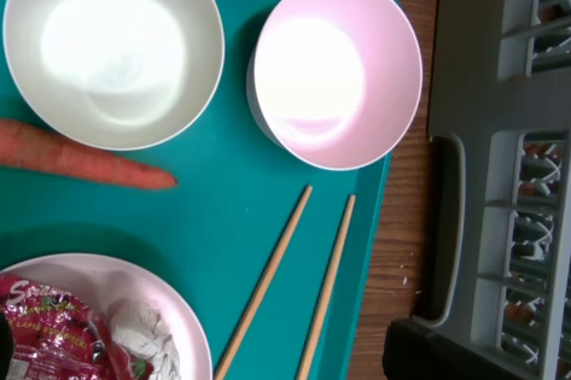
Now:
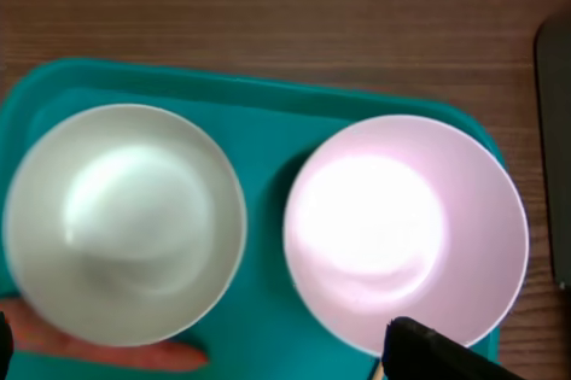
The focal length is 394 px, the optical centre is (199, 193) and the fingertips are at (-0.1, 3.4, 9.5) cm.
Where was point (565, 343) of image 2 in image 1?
[427, 180]
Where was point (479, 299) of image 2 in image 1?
[383, 133]
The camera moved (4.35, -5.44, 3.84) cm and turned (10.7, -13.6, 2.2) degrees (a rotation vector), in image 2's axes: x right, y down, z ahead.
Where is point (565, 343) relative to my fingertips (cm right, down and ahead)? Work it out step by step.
Same point in image 1: (427, 180)
Lens distortion: small
Without the rotation = (427, 180) rotated by (-10.7, 13.6, -2.2) degrees = (579, 246)
Shift in y = 246 - 343 = -97 px
Pixels from centre = 246 - 193 = 53 px
Depth = (focal length × move down - pixels from centre × move ahead) / shift = (394 × (-5.44) - 53 × 3.84) / (-97) = (-2143.36 - 203.52) / (-97) = -2346.88 / (-97) = 24.2 cm
Right of the camera ≈ 22.8 cm
Down from the camera ≈ 9.3 cm
Offset = (right, down, depth) - fingertips = (22.8, 9.3, 24.2) - (-0.1, 3.4, 9.5) = (22.9, 5.9, 14.7) cm
Between the fingers? no
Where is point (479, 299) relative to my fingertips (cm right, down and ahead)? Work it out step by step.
Same point in image 1: (383, 133)
Lens distortion: small
Without the rotation = (383, 133) rotated by (-10.7, 13.6, -2.2) degrees = (509, 194)
Shift in y = 194 - 299 = -105 px
Pixels from centre = 194 - 193 = 1 px
Depth = (focal length × move down - pixels from centre × move ahead) / shift = (394 × (-5.44) - 1 × 3.84) / (-105) = (-2143.36 - 3.84) / (-105) = -2147.2 / (-105) = 20.4 cm
Right of the camera ≈ 14.7 cm
Down from the camera ≈ 5.6 cm
Offset = (right, down, depth) - fingertips = (14.7, 5.6, 20.4) - (-0.1, 3.4, 9.5) = (14.8, 2.2, 10.9) cm
Between the fingers? no
